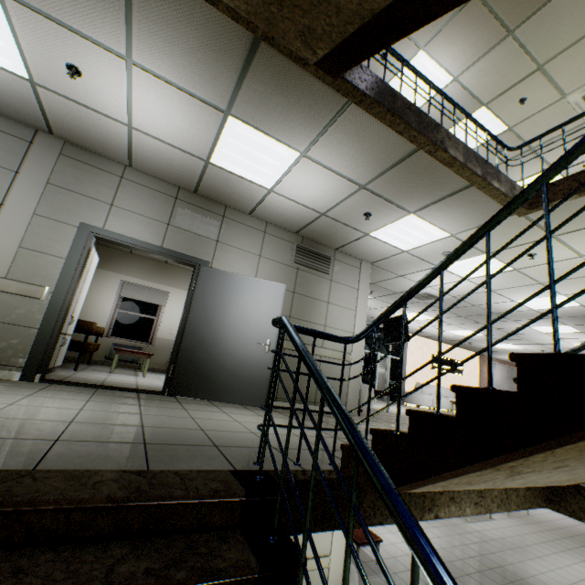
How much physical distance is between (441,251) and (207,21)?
5024 millimetres

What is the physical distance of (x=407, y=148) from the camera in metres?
3.37

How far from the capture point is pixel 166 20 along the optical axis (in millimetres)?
2473

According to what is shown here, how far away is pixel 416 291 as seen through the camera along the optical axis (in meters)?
2.06

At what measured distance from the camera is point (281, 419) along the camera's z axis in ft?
13.0

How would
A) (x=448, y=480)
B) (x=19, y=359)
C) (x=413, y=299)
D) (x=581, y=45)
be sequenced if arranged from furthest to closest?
1. (x=413, y=299)
2. (x=581, y=45)
3. (x=19, y=359)
4. (x=448, y=480)

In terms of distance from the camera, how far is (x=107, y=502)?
49.1 inches

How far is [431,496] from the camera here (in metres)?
2.32

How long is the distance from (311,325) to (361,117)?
3.66 metres

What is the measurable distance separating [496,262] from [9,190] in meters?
7.97

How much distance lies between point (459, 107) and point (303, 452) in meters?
4.71

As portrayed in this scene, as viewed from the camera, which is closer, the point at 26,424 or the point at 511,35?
the point at 26,424

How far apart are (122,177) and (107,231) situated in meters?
0.92

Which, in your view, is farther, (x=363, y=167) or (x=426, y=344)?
(x=426, y=344)

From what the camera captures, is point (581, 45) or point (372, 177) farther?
point (581, 45)

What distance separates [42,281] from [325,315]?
14.9 feet

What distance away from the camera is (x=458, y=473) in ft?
5.15

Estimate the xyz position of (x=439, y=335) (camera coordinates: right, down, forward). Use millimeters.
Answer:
(914, 265, 1823)

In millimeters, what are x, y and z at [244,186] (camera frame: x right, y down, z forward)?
(-752, -1670, 4586)

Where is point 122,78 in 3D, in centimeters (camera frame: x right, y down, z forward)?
(-179, -225, 308)

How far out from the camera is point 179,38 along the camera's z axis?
2.60 metres

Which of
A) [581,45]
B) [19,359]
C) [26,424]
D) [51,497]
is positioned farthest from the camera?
[581,45]

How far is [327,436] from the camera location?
3295 mm
